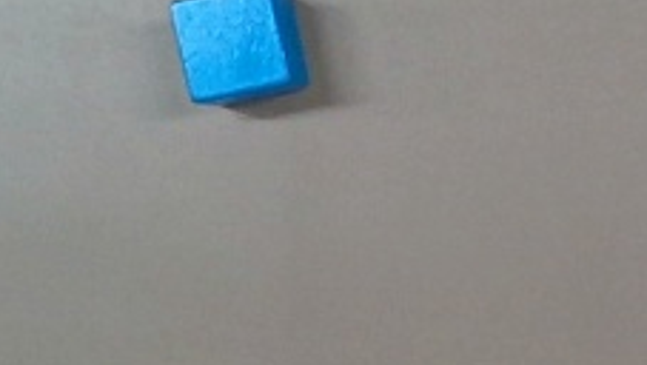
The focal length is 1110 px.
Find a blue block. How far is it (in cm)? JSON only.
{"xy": [235, 32], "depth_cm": 51.6}
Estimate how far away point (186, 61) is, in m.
0.519
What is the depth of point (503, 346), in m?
0.577
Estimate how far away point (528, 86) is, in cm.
56.1
